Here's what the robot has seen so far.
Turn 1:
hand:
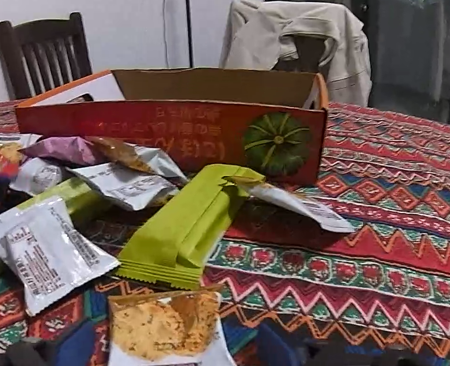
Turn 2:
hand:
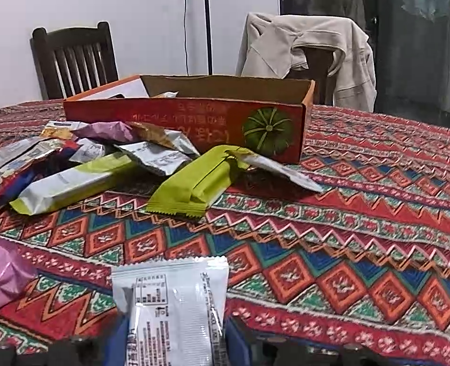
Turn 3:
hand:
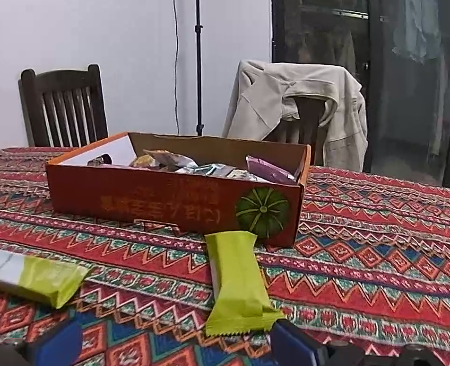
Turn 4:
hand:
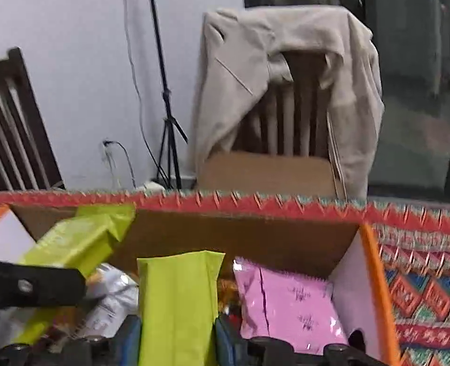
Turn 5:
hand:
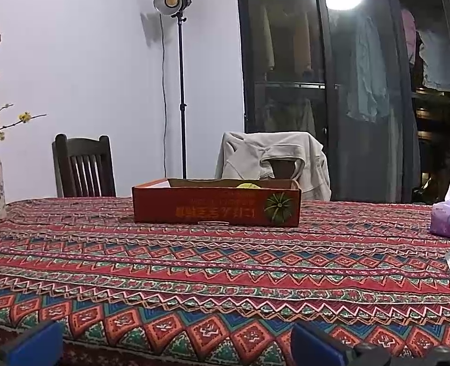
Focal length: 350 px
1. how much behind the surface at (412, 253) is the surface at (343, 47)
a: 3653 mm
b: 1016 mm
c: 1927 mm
c
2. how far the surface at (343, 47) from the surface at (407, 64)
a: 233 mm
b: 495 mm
b
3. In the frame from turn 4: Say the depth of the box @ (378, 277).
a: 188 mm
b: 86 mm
a
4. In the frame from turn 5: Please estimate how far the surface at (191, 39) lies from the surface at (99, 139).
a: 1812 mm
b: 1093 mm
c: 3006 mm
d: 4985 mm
b
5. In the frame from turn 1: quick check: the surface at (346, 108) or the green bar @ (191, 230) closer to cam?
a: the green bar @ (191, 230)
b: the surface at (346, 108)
a
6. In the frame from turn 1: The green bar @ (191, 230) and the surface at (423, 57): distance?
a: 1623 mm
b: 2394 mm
b
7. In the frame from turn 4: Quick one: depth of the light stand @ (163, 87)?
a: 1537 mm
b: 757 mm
a
